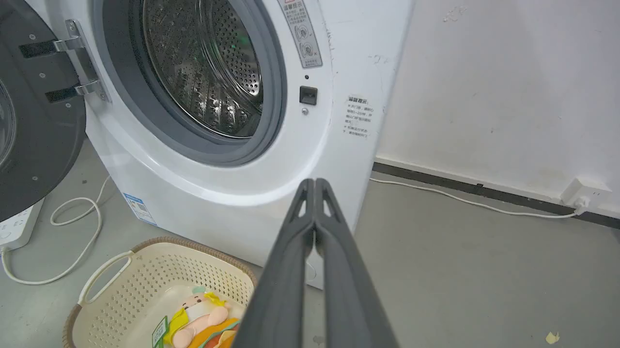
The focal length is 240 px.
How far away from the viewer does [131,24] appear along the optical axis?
1.280 feet

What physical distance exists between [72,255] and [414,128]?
1.082 metres

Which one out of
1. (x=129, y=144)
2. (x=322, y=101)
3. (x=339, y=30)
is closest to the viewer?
(x=339, y=30)

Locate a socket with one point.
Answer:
(586, 193)

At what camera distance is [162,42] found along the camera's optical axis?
0.421 metres

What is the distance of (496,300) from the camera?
0.564m

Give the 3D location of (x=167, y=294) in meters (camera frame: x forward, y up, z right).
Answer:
(0.548, -0.290, -0.332)

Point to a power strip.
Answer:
(15, 227)

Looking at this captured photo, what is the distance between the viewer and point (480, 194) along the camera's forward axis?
2.674 ft

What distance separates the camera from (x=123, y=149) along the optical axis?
1.594 feet

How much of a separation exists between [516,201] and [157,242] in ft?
3.488

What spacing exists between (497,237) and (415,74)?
551 mm

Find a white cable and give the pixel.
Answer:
(100, 223)

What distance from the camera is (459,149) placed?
0.768m

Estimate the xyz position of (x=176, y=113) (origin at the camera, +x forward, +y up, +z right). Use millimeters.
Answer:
(493, 120, -276)

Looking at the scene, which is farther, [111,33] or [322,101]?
[111,33]

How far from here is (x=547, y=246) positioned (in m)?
0.676

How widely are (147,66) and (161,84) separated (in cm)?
4.0

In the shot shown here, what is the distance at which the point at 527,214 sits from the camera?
759mm

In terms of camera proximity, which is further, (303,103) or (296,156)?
(296,156)
